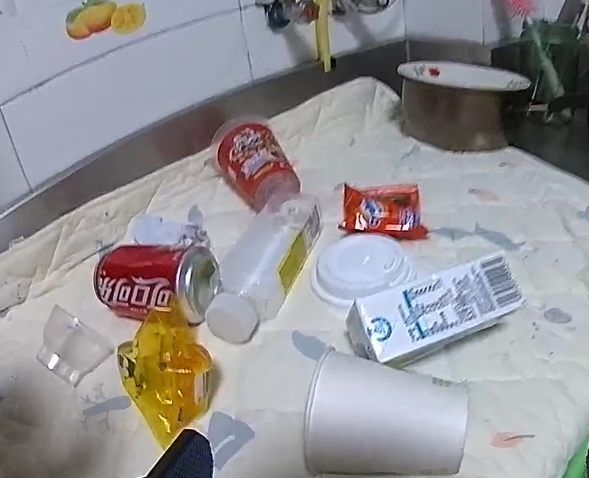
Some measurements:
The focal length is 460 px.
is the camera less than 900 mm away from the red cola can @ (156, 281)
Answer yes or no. yes
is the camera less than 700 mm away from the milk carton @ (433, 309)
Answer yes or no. yes
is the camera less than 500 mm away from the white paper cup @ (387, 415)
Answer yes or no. yes
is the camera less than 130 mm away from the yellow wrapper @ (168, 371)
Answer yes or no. no
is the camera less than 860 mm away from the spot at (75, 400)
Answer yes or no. yes
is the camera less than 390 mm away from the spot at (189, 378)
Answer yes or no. yes
